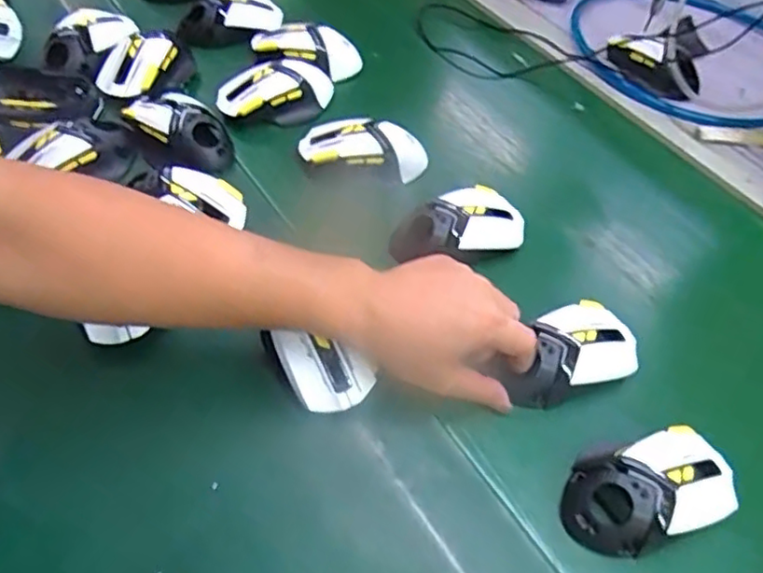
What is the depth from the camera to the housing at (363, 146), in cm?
61.0
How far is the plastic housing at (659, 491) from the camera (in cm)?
42.4
